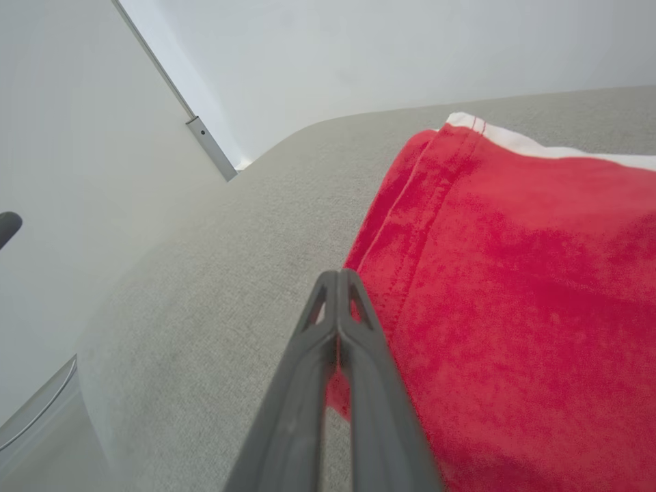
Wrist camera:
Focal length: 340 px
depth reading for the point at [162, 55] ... 102cm.
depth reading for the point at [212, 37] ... 87cm.
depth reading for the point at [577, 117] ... 25cm.
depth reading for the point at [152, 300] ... 38cm.
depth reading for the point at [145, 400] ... 25cm.
